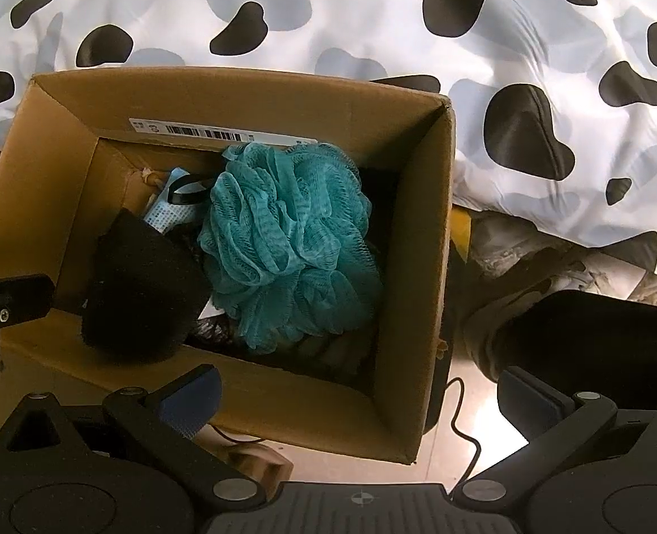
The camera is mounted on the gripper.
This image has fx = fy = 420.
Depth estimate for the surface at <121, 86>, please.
The surface at <121, 86> sits about 21.0 centimetres away.
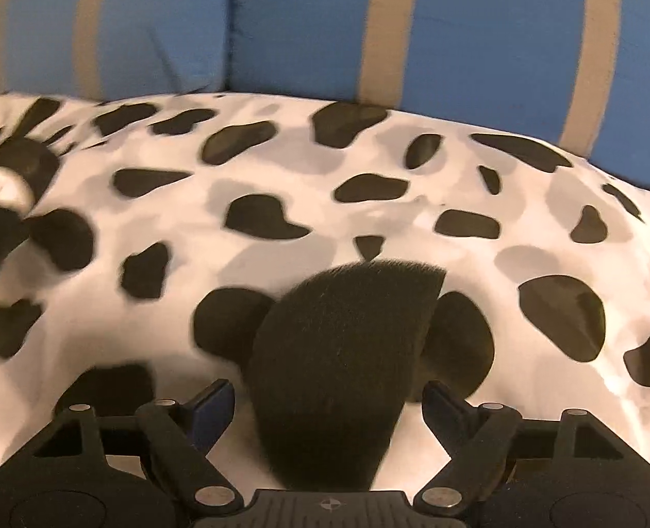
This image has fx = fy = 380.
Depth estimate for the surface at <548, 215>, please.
The surface at <548, 215> sits about 27.3 centimetres away.
